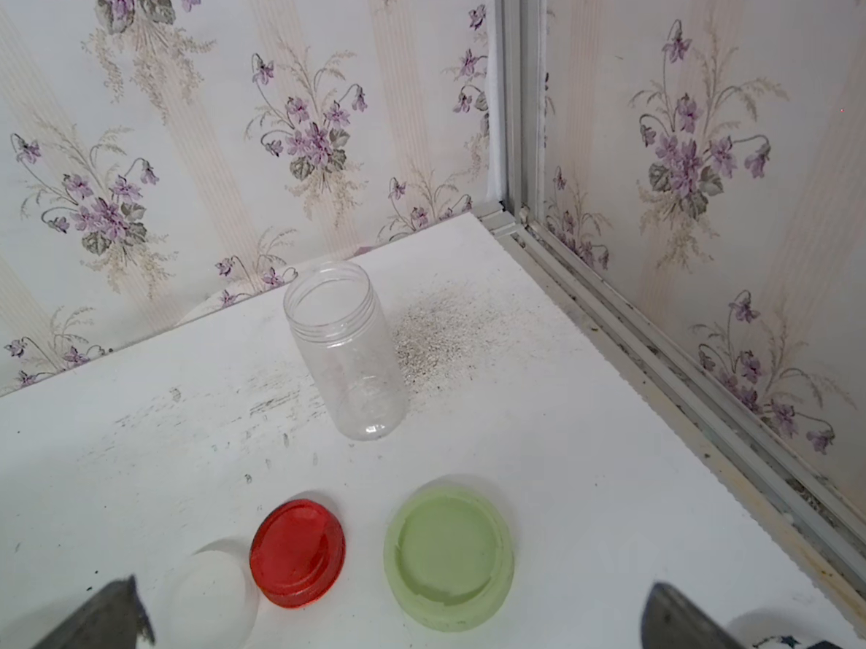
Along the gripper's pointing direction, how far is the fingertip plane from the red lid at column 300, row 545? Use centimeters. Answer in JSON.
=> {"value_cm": 17}
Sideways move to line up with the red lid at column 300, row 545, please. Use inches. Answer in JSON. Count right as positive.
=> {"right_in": -2}
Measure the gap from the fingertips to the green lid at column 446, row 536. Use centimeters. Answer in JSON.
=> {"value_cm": 24}
